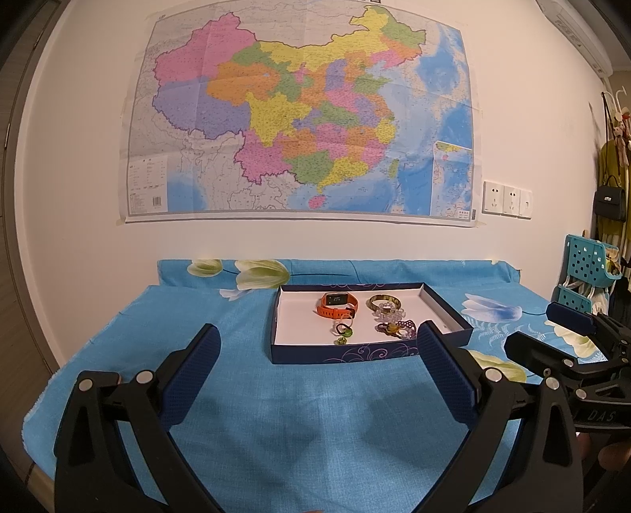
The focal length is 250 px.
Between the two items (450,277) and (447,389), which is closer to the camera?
(447,389)

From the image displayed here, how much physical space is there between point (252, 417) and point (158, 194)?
0.53m

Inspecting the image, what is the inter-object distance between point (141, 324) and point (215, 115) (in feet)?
1.48

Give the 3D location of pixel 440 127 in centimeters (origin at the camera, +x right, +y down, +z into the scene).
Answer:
(30.5, -31.6, 48.3)

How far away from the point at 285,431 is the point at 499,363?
30.3cm

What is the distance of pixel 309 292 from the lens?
0.46 m

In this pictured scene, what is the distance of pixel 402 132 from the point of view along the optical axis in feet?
1.58

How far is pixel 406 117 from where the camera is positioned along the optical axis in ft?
1.55

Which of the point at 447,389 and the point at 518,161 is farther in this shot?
the point at 518,161

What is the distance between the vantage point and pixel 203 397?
0.22 meters

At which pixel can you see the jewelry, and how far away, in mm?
(390, 316), 387 mm

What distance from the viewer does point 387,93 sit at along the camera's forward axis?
0.45 m

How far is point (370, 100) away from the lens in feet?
1.50

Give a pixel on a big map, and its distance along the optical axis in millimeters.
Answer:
[300,118], 463 millimeters

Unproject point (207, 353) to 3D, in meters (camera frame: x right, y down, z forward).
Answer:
(-0.047, 0.042, 0.093)

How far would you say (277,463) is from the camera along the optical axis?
0.504ft

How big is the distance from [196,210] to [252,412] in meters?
0.45

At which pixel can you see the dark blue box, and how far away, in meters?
(343, 353), 0.289 meters

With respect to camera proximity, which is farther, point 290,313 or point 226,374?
point 290,313

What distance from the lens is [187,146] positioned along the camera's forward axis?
1.521 ft
